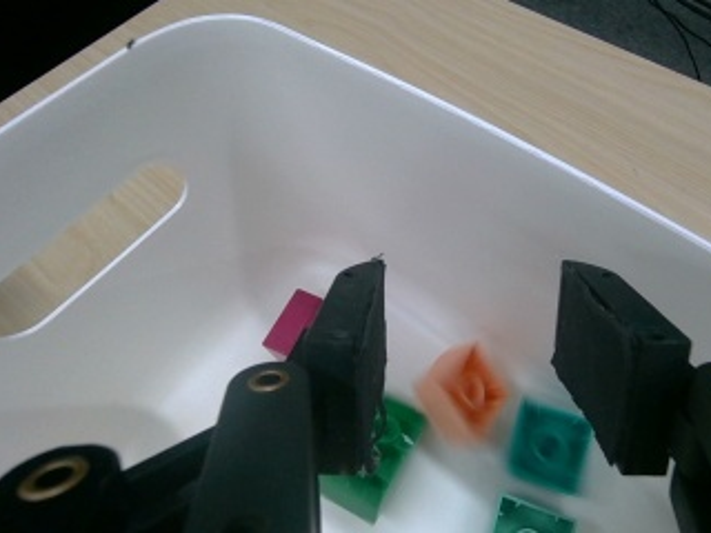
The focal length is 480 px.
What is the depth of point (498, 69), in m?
0.35
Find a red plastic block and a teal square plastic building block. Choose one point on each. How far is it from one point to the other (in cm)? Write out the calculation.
Red plastic block: at (298, 314), depth ~ 22.6 cm
Teal square plastic building block: at (554, 431), depth ~ 20.8 cm
Difference in the image plane ~ 12.5 cm
Depth difference = 22.6 - 20.8 = 1.8 cm
Distance = sqrt(difference in the image plane**2 + depth difference**2) = sqrt(12.5**2 + 1.8**2) = 12.6 cm
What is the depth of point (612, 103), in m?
0.33
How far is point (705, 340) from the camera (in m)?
0.12
